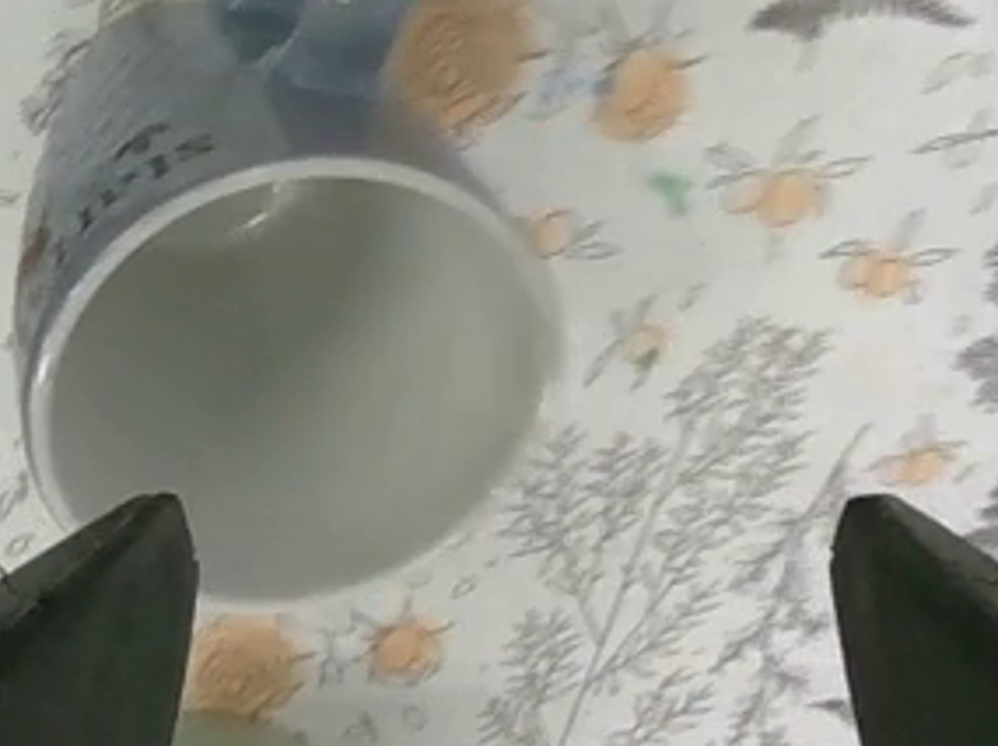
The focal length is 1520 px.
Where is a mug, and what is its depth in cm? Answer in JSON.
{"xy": [281, 344], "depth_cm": 25.2}
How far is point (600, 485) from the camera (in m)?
0.339
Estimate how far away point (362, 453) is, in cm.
22.2
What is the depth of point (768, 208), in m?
0.314
